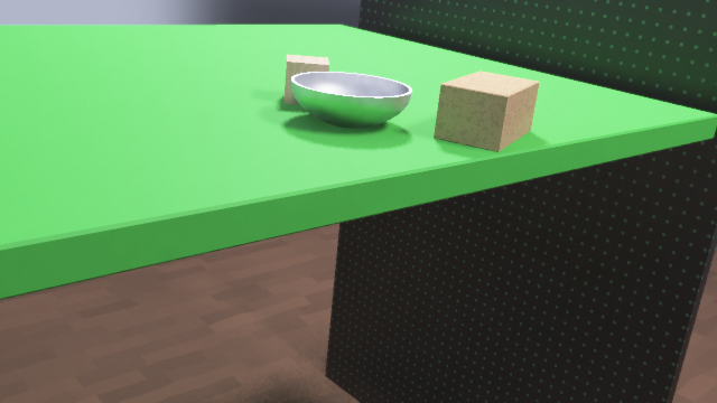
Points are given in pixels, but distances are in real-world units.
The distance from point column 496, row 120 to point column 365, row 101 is 11 cm.
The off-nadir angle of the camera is 70°.
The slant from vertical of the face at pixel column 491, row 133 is 0°.
